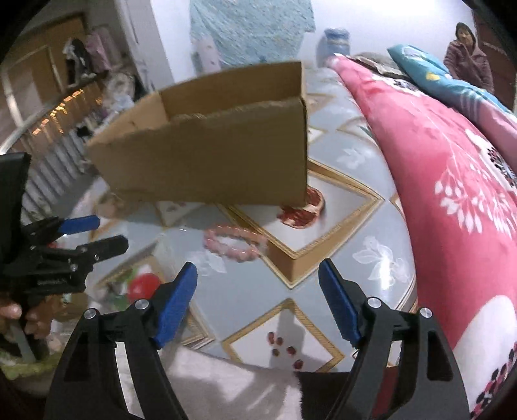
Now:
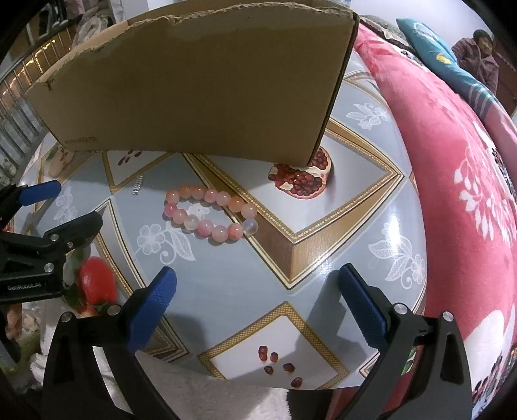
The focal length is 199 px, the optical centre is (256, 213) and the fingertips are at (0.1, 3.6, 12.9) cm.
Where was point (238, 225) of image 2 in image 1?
[255, 249]
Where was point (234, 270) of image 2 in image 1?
[252, 278]
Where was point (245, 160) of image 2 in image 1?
[260, 205]
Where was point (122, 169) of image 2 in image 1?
[171, 215]
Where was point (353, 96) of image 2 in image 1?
[343, 142]
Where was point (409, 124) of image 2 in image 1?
[395, 153]
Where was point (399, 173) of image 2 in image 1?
[379, 198]
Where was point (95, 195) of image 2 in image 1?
[149, 232]
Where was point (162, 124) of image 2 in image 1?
[199, 182]
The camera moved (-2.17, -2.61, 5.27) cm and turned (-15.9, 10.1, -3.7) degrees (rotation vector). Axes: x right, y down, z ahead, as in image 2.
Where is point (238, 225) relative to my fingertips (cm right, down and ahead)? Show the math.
In image 1: (255, 249)
Lens distortion: small
Corrected for the turn = (255, 249) rotated by (15.9, -10.1, 3.7) degrees = (219, 192)
Parallax in y = 192 - 225 = -33 px
Pixels from centre = 192 - 213 = -21 px
Depth = (focal length · move down - pixels from centre · move ahead) / parallax = (199 · (-2.61) - (-21) · 5.27) / (-33) = (-519.39 - (-110.67)) / (-33) = -408.72 / (-33) = 12.4 cm
Right of the camera = (x - centre x) · depth / focal length = (238 - 256) · 12.4 / 199 = -1.1 cm
Down from the camera = (y - centre y) · depth / focal length = (225 - 213) · 12.4 / 199 = 0.7 cm
From the fingertips = (right, down, depth) - fingertips = (-1.1, 0.7, 12.4) - (0.1, 3.6, 12.9) = (-1.2, -2.9, -0.5) cm
Would the fingertips close on that exact spot? no
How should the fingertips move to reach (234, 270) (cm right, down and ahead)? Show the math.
In image 1: (252, 278)
Lens distortion: small
Corrected for the turn = (252, 278) rotated by (15.9, -10.1, 3.7) degrees = (215, 220)
Parallax in y = 220 - 270 = -50 px
Pixels from centre = 220 - 213 = 7 px
Depth = (focal length · move down - pixels from centre · move ahead) / parallax = (199 · (-2.61) - 7 · 5.27) / (-50) = (-519.39 - 36.89) / (-50) = -556.28 / (-50) = 11.1 cm
Right of the camera = (x - centre x) · depth / focal length = (234 - 256) · 11.1 / 199 = -1.2 cm
Down from the camera = (y - centre y) · depth / focal length = (270 - 213) · 11.1 / 199 = 3.2 cm
From the fingertips = (right, down, depth) - fingertips = (-1.2, 3.2, 11.1) - (0.1, 3.6, 12.9) = (-1.3, -0.4, -1.8) cm
Would the fingertips close on that exact spot? yes
